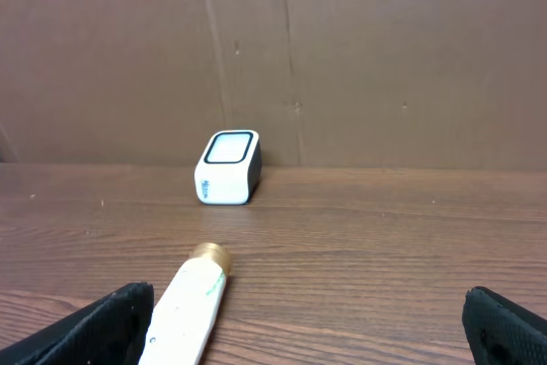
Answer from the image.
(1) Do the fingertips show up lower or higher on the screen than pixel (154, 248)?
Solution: In the image, the fingertips appear lower than pixel (154, 248).
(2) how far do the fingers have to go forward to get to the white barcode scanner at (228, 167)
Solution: The white barcode scanner at (228, 167): 41.2 centimetres.
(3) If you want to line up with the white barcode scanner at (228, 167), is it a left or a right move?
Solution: From what I can see, left.
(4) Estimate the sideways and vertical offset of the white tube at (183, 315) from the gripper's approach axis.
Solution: The gripper should go 11.1 centimetres left and 15.8 centimetres down.
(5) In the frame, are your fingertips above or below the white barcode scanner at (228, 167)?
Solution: The fingertips appear below the white barcode scanner at (228, 167) in the frame.
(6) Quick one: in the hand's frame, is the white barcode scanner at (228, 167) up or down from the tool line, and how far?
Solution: Move 12.7 centimetres down.
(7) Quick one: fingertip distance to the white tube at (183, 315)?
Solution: I'd put it at 23.9 centimetres.
